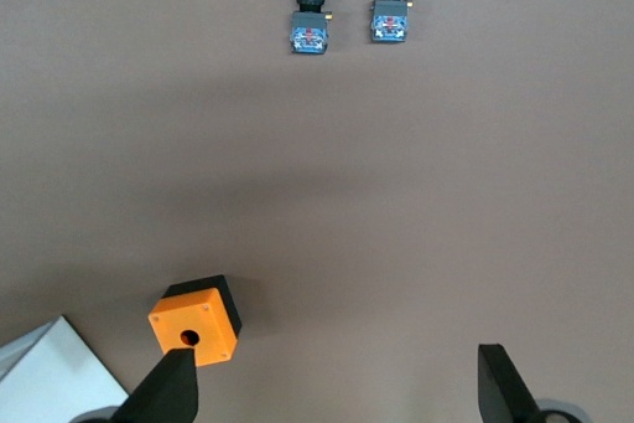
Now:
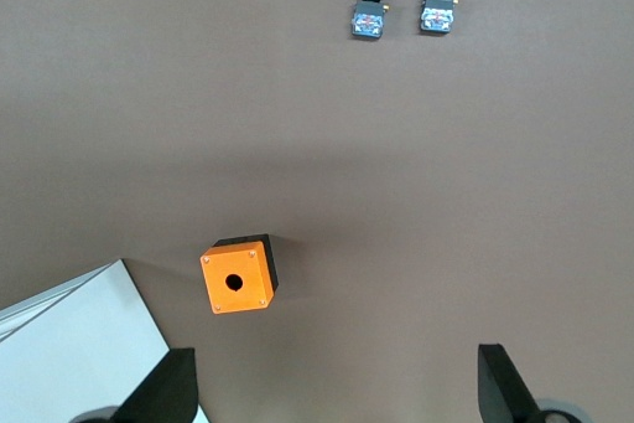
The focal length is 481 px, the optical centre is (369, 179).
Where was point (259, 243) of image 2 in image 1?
[213, 290]
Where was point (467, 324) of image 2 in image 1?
[448, 344]
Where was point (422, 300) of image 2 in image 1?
[399, 326]
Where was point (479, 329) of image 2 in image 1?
[461, 348]
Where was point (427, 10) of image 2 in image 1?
[377, 18]
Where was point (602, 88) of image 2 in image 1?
[580, 88]
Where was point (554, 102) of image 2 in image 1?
[527, 108]
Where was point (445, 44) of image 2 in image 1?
[400, 52]
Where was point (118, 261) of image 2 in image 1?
[59, 318]
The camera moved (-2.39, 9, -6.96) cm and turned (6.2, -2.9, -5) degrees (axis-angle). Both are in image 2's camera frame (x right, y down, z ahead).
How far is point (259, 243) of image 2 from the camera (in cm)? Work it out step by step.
Match in image 1: (213, 290)
Lens distortion: small
With the camera's turn undone = (213, 290) rotated by (-6.2, 2.9, 5) degrees = (224, 331)
Parallax in y = 331 − 243 = 88 px
Pixels from centre = 331 − 179 = 152 px
Depth = (focal length × move down − pixels from centre × move ahead) ÷ parallax = (481 × 9 − 152 × (-6.96)) ÷ 88 = (4329 − (-1057.92)) ÷ 88 = 5386.92 ÷ 88 = 61.2 cm
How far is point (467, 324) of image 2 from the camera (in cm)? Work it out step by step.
Match in image 1: (448, 344)
Lens distortion: small
With the camera's turn undone = (448, 344) rotated by (-6.2, 2.9, 5) degrees = (460, 414)
Parallax in y = 414 − 324 = 90 px
Pixels from centre = 414 − 179 = 235 px
Depth = (focal length × move down − pixels from centre × move ahead) ÷ parallax = (481 × 9 − 235 × (-6.96)) ÷ 90 = (4329 − (-1635.6)) ÷ 90 = 5964.6 ÷ 90 = 66.3 cm
